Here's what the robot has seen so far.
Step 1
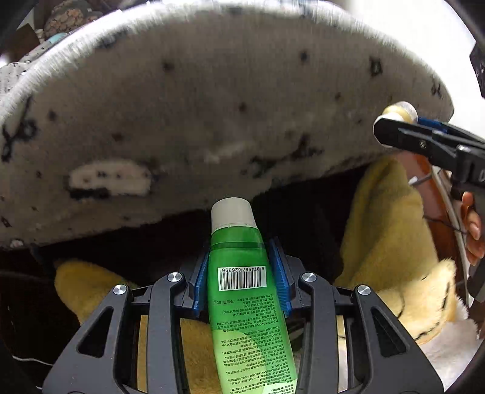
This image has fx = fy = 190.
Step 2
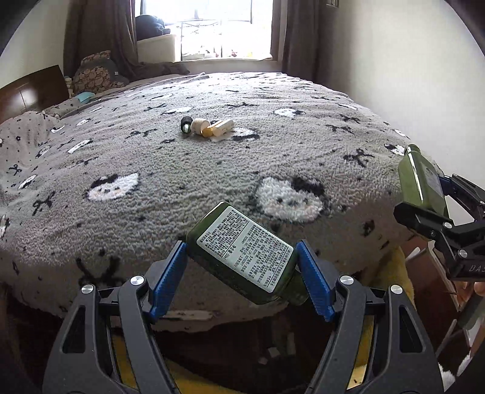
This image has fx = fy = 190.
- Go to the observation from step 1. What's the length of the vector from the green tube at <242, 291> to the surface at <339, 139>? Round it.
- Approximately 8in
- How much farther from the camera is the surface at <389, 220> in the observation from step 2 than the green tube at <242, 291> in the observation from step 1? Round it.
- 6in
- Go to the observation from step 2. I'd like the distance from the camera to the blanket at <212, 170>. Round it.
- Approximately 10in
